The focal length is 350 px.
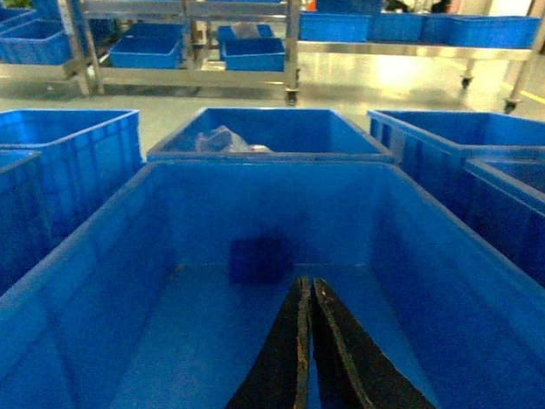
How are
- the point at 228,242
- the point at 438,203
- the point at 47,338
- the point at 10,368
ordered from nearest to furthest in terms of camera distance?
1. the point at 10,368
2. the point at 47,338
3. the point at 438,203
4. the point at 228,242

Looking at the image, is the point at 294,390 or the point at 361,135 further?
the point at 361,135

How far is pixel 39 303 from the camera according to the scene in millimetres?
216

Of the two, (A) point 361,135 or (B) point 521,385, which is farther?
(A) point 361,135

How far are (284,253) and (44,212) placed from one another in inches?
13.94

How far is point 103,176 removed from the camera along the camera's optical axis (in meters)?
0.723

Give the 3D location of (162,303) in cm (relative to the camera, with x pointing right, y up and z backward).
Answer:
(-13.7, -12.5, -43.9)

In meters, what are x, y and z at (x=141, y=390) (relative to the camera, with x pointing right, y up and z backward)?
(-0.123, -0.175, -0.326)

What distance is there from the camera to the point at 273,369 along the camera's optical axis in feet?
0.216

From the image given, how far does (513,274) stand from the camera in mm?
228

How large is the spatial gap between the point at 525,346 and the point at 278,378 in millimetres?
220

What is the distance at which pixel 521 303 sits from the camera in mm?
213

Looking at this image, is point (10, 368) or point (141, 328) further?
point (141, 328)

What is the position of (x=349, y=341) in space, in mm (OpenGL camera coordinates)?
(16, -29, -73)

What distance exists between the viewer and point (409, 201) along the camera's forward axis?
14.99 inches

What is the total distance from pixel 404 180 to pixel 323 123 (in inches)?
21.44

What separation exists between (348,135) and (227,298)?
42.6 centimetres

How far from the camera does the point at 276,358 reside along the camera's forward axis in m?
0.068

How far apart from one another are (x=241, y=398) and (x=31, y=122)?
1.084m

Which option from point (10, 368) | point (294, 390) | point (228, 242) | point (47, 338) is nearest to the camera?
point (294, 390)

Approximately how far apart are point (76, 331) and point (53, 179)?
0.391 metres

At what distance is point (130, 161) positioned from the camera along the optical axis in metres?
0.866

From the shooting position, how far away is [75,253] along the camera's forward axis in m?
0.257
